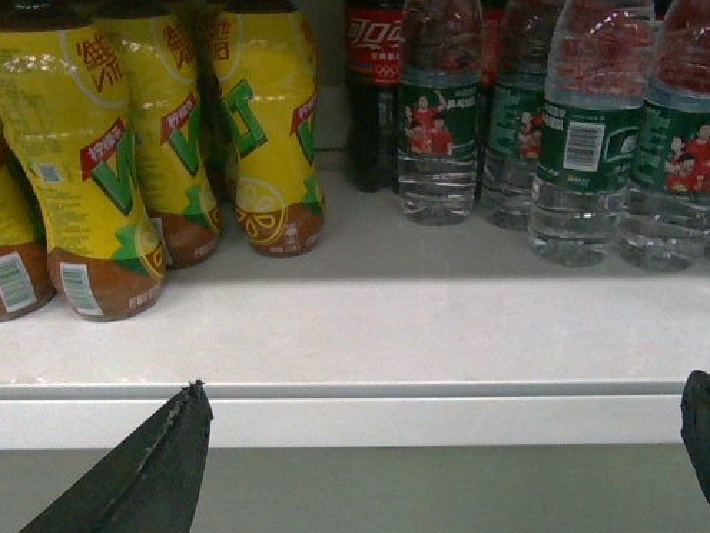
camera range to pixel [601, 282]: 0.393 m.
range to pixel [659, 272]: 0.401 m.
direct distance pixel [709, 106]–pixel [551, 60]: 0.100 m.
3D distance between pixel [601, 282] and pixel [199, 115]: 0.302 m.
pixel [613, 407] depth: 0.302 m.
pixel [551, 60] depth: 0.367 m.
